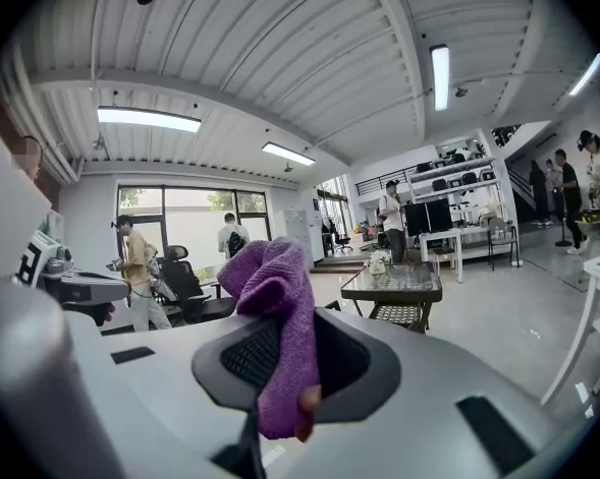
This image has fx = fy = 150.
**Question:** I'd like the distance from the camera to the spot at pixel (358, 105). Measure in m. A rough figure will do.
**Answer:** The spot at pixel (358, 105) sits about 1.88 m away.

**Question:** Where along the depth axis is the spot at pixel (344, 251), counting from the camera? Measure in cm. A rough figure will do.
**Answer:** 567 cm or so.

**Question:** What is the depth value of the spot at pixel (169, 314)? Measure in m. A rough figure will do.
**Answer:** Depth: 1.88 m.

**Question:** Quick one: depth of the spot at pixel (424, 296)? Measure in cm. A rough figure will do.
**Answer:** The spot at pixel (424, 296) sits about 69 cm away.

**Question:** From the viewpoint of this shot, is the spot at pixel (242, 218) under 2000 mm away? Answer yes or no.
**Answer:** no

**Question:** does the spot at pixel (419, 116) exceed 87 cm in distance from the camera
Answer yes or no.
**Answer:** yes

